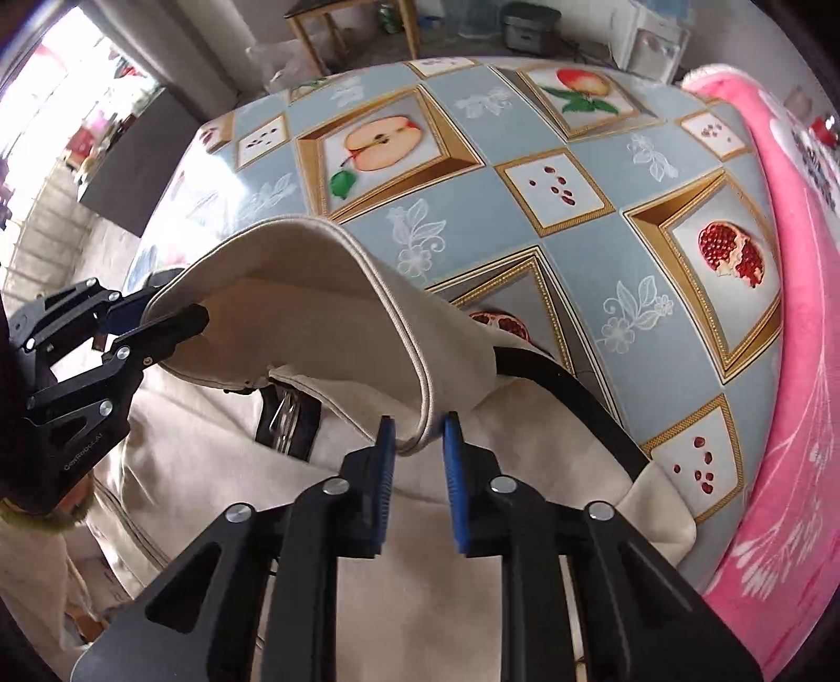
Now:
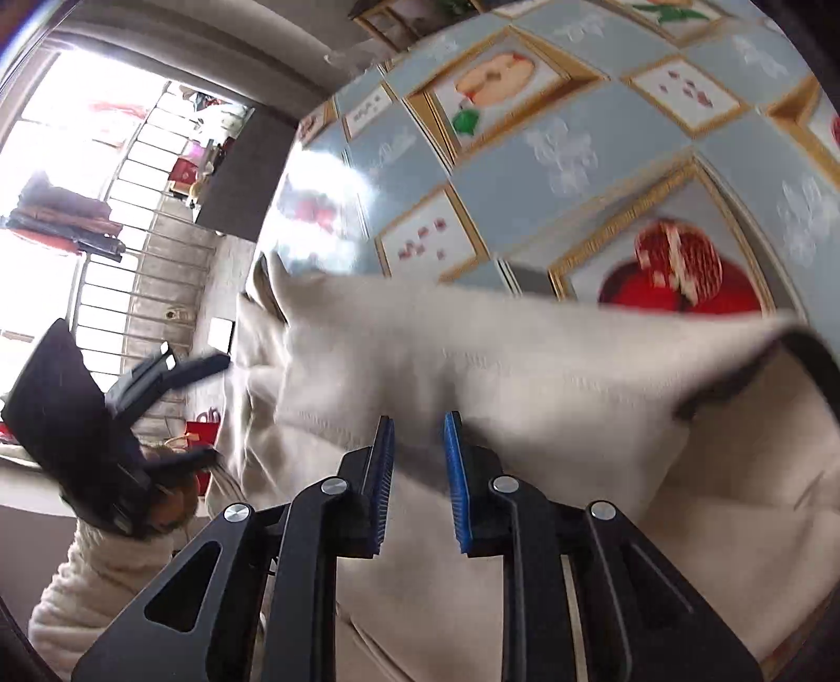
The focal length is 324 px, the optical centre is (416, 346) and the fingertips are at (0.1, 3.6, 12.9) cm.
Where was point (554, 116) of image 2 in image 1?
[420, 196]
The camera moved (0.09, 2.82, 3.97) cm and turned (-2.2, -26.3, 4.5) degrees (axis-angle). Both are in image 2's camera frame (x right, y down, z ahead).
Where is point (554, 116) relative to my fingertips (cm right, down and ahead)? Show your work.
Match in image 1: (420, 196)
Lens distortion: too large to triangulate
Depth by eye: about 16.6 cm
Right of the camera: about 9.5 cm
Down from the camera: about -15.9 cm
From the fingertips = (right, down, depth) - fingertips = (9.5, -15.9, 16.6) - (0.1, 3.6, 12.9) = (9.4, -19.5, 3.7) cm
Would closing now pinch that exact spot? no
